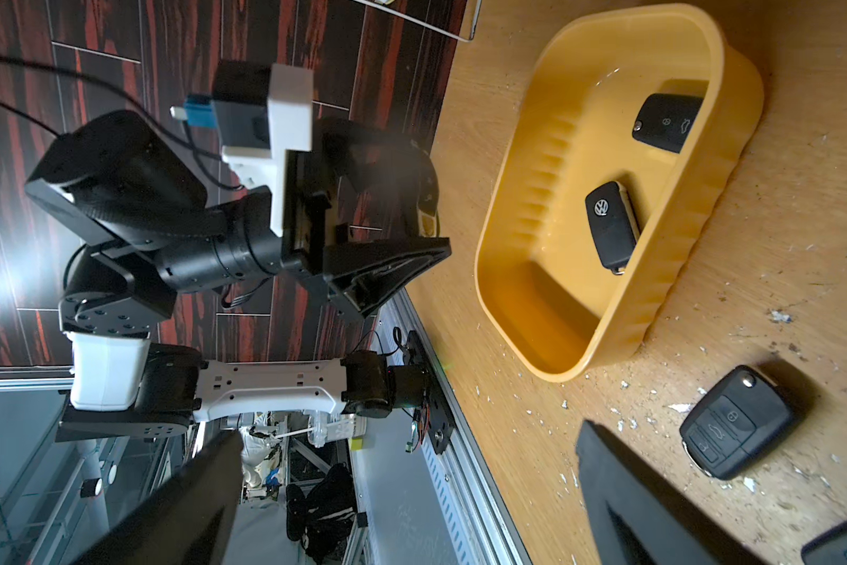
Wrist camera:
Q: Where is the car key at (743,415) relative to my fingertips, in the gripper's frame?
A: 19 cm to the right, 8 cm down, 7 cm forward
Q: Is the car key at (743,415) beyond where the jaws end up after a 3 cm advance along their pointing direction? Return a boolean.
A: true
